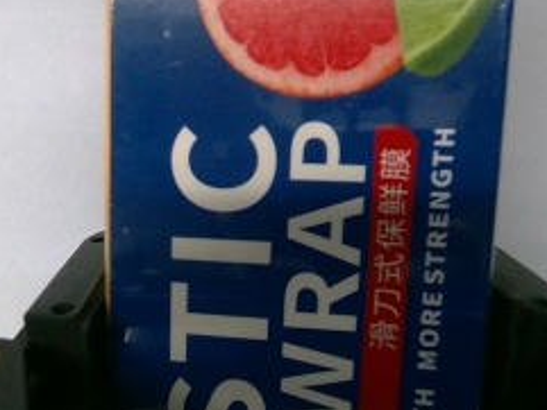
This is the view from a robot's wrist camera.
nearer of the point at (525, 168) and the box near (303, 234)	the box near (303, 234)
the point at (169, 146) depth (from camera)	5.7 centimeters
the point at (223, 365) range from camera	6.4 centimeters
